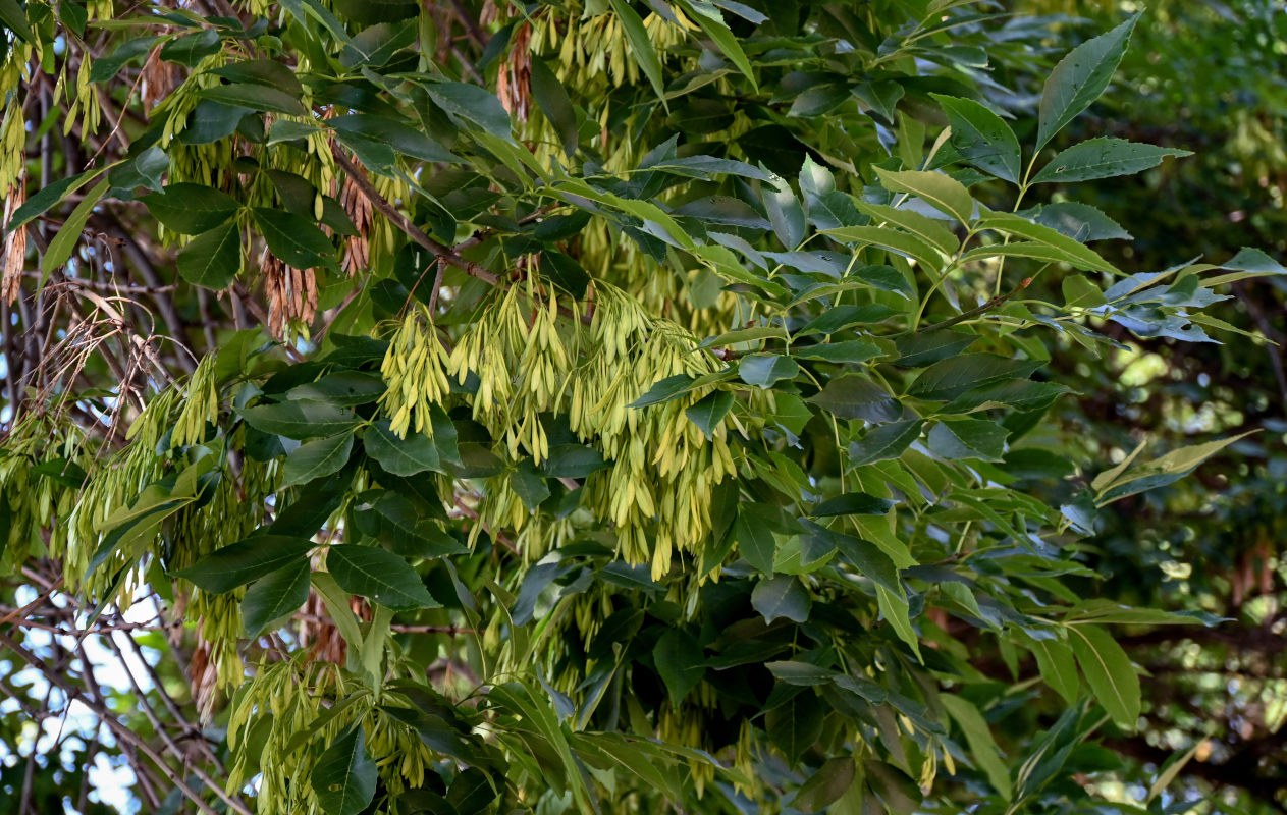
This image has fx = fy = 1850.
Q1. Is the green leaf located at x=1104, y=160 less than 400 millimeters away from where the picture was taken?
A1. No

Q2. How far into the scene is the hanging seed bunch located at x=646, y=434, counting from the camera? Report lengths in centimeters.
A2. 100.7 centimeters

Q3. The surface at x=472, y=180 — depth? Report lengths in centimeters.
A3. 113.3 centimeters

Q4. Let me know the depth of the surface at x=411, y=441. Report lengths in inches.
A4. 39.8 inches

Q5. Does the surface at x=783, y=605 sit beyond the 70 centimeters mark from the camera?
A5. Yes

